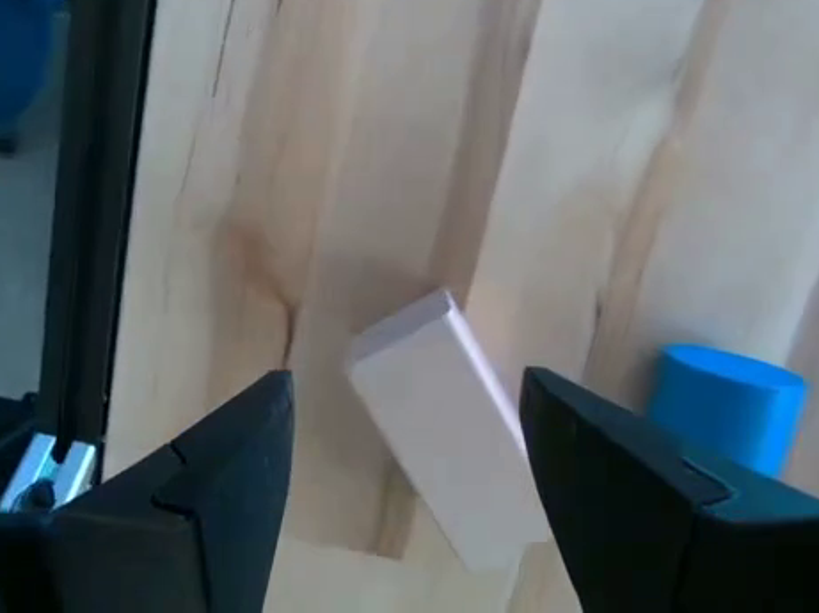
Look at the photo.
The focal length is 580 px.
Depth-wise, along the approach, the tan block located at <441, 425> lies in front of the fingers by 1 inch.
For the fingers to line up with the blue cylinder block located at <727, 409>, the hand should shift 3 inches to the right.
From the viewpoint of this photo, the blue cylinder block located at <727, 409> is 5 inches away.
For a straight-on approach to the tan block located at <441, 425>, shift the end effector 0 inches to the right and 1 inch down.
